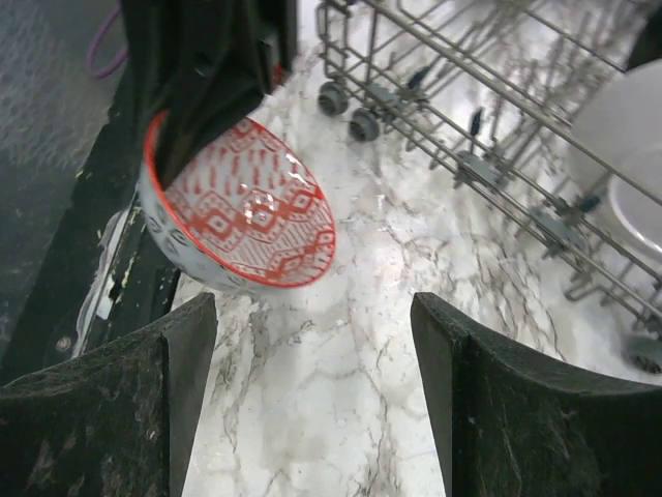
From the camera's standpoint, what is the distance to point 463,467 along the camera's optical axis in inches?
3.80

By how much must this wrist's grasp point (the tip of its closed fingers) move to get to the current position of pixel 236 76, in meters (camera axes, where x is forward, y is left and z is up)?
(0.058, 0.043, 0.107)

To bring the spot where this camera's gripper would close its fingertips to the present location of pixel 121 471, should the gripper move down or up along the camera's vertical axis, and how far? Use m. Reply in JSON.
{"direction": "down", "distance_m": 0.025}

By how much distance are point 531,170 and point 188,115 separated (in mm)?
363

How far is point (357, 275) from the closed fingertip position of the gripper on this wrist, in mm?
231

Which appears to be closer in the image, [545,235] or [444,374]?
[444,374]

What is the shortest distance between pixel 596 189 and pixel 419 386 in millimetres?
209

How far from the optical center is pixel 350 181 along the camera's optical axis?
41.6cm

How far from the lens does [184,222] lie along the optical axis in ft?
0.780

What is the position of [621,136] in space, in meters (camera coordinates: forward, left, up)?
(0.267, -0.191, 0.076)

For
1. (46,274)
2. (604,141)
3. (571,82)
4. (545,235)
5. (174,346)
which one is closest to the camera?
(174,346)

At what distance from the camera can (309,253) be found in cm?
25.1

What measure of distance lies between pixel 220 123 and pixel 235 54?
0.044 m

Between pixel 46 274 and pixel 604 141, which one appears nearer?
pixel 604 141

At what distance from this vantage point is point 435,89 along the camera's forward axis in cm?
46.3

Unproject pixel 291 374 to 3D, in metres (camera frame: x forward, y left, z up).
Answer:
(0.344, 0.035, -0.105)

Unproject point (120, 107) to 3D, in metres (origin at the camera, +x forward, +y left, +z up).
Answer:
(0.442, 0.233, 0.157)

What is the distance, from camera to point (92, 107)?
44.1cm

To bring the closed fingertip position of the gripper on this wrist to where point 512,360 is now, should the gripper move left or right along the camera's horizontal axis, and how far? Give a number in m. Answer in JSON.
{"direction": "right", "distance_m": 0.043}

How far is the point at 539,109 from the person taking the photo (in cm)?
45.9

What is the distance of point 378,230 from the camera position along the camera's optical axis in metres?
0.396

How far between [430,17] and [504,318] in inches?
15.14

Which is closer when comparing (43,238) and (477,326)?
(477,326)

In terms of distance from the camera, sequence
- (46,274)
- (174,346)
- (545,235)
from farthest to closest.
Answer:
(46,274) → (545,235) → (174,346)

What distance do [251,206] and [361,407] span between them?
0.189 m

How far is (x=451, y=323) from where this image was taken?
10.9 centimetres

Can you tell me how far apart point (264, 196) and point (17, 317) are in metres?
0.265
